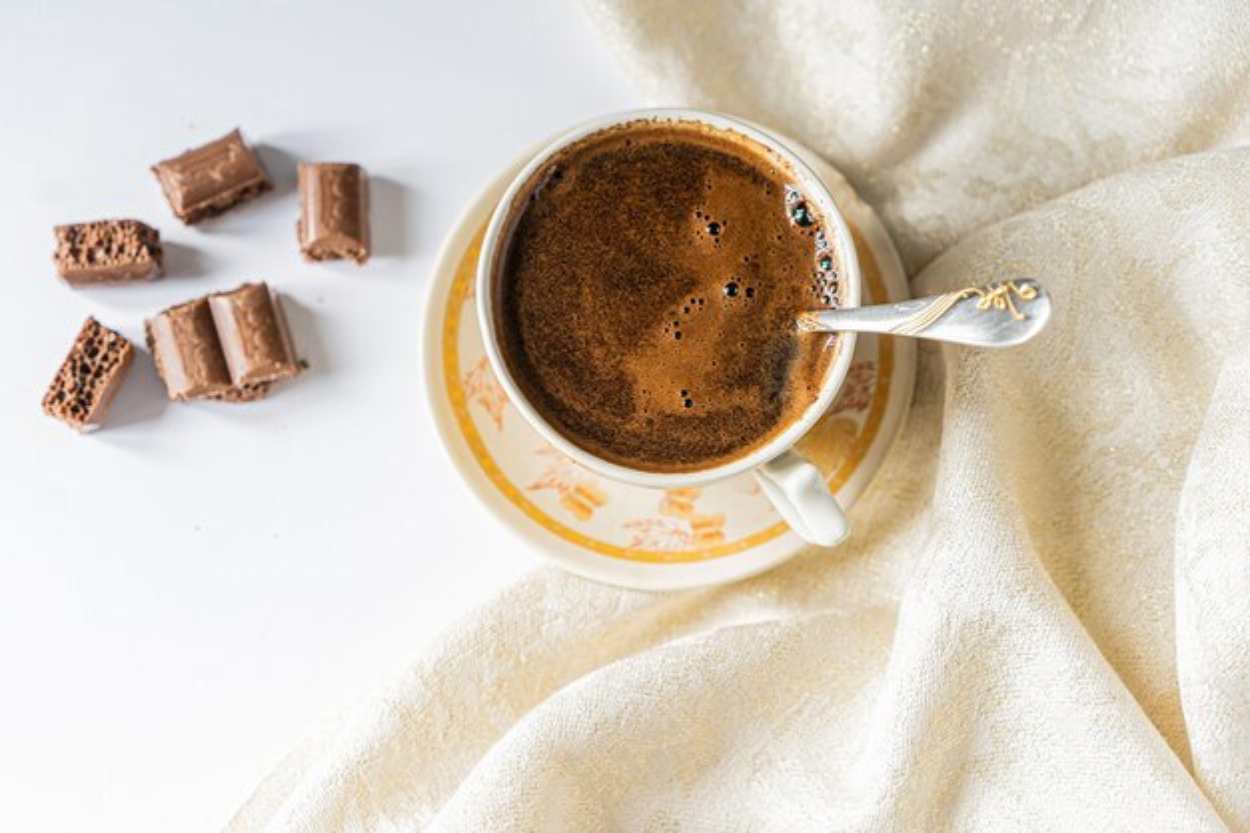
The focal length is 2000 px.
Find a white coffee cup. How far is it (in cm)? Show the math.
Pixel: (769, 458)
Endpoints: (554, 142), (841, 538)
Apparent size = √((841 - 554)² + (538 - 142)²) = 489 px
Physical size ≈ 12.3 cm
Distance from the camera = focal length · physical size / apparent size = 2000 · 12.3 / 489 = 50.3 cm
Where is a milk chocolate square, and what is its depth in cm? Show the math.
Pixel: (224, 346)
Endpoints: (152, 354), (290, 338)
Apparent size = √((290 - 152)² + (354 - 338)²) = 139 px
Physical size ≈ 3.9 cm
Distance from the camera = focal length · physical size / apparent size = 2000 · 3.9 / 139 = 56.1 cm
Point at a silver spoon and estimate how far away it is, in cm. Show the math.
Pixel: (949, 316)
Endpoints: (797, 322), (1049, 310)
Apparent size = √((1049 - 797)² + (322 - 310)²) = 252 px
Physical size ≈ 5.8 cm
Distance from the camera = focal length · physical size / apparent size = 2000 · 5.8 / 252 = 46.0 cm
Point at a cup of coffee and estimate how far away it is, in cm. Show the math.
Pixel: (673, 306)
Endpoints: (558, 138), (833, 542)
Apparent size = √((833 - 558)² + (542 - 138)²) = 489 px
Physical size ≈ 12.7 cm
Distance from the camera = focal length · physical size / apparent size = 2000 · 12.7 / 489 = 51.9 cm
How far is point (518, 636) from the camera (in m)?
0.56
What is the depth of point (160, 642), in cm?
58.2
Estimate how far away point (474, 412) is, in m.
0.55
